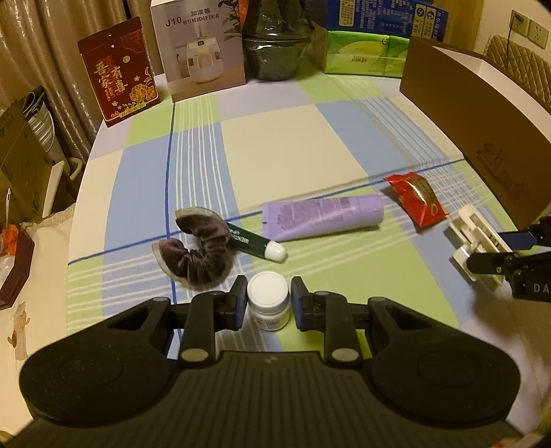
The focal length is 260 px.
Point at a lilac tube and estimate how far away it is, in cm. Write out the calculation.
Position in the image: (324, 215)
Opposite edges: (263, 223), (383, 213)
Size in pixels = sqrt((383 - 263)^2 + (223 - 213)^2) = 120 px
Actual size: about 11.0 cm
Depth = focal length * actual size / size in pixels = 260 * 11.0 / 120 = 23.8 cm
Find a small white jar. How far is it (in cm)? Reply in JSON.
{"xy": [269, 302], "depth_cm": 12.8}
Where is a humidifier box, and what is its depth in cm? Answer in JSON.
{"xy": [200, 48], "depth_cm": 32.4}
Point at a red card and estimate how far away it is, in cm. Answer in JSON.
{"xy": [119, 72], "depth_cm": 29.7}
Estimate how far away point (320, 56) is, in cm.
42.0
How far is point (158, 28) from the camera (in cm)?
26.7
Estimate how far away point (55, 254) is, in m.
0.523
